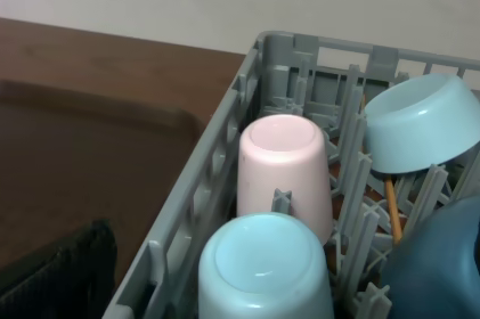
How far is the fingertip position from the light-blue cup at (265, 262)?
=> 2.9 inches.
